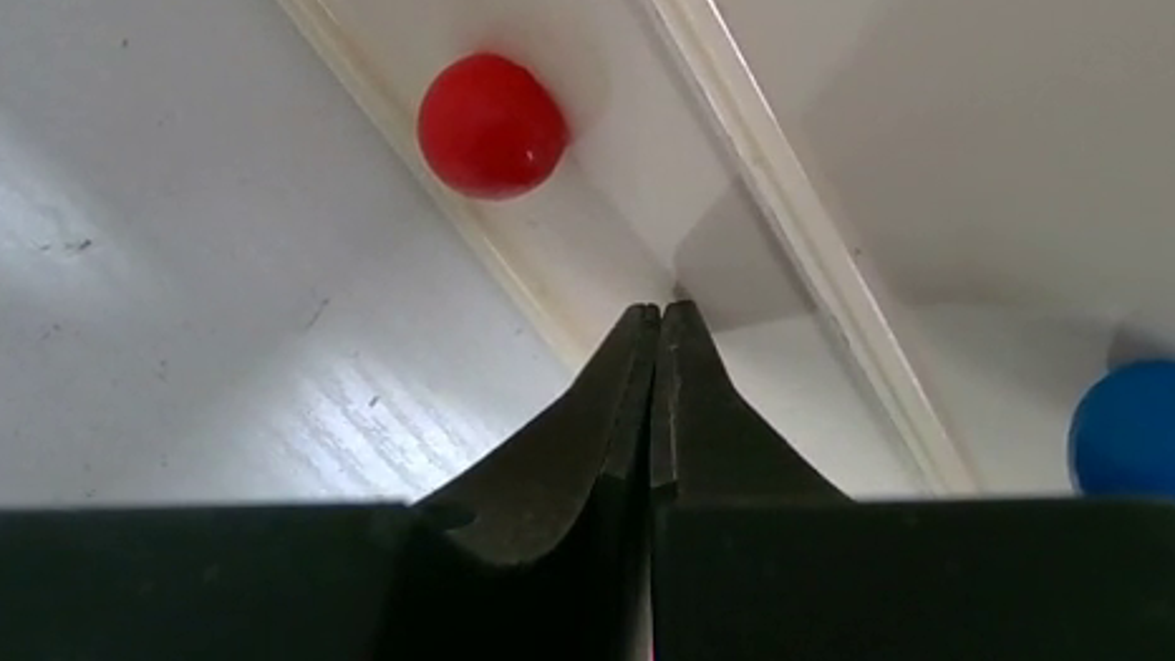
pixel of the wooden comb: No wooden comb in this image
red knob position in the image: [492, 124]
